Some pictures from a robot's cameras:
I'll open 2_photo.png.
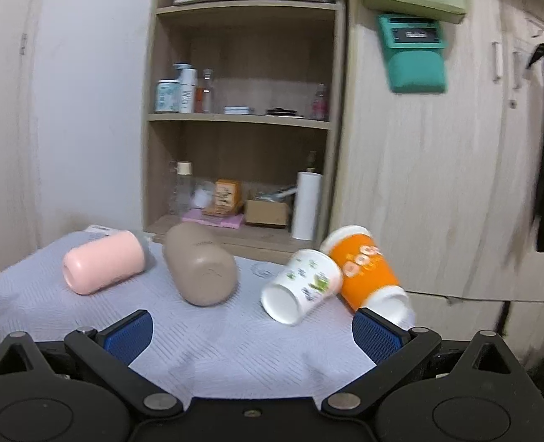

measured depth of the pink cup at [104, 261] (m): 0.345
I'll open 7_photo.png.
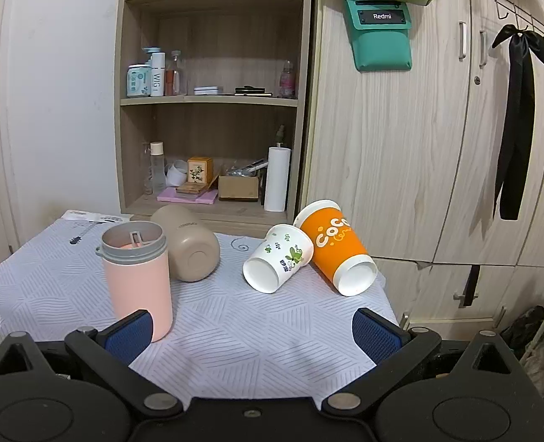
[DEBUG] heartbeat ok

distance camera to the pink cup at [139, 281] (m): 0.243
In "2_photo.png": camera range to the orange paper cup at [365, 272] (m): 0.357
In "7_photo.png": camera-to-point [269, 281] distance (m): 0.381
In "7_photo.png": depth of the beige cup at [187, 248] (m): 0.363
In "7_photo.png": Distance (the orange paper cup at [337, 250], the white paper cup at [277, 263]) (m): 0.086
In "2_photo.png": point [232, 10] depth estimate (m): 0.660
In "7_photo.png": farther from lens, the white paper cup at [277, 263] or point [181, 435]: white paper cup at [277, 263]
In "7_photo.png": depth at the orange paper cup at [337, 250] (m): 0.398
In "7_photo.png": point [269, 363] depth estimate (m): 0.278
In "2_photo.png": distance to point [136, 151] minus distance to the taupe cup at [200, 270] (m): 0.806
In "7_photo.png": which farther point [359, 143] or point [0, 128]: point [0, 128]
